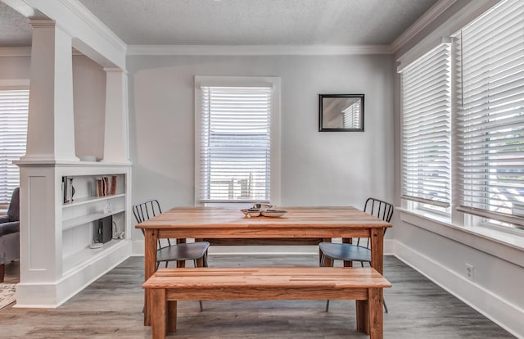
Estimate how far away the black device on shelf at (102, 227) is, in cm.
375.2
